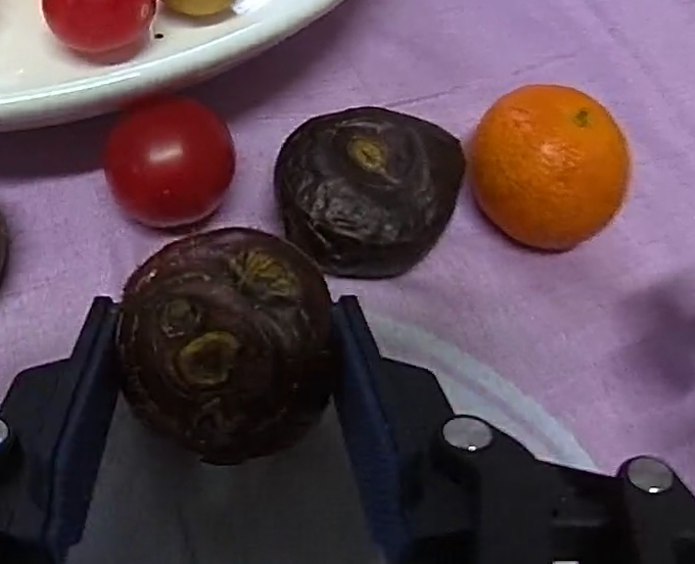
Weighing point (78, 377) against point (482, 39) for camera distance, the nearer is point (78, 377).
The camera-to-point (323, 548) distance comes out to 12.3 centimetres.
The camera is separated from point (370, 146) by 14.3 centimetres.
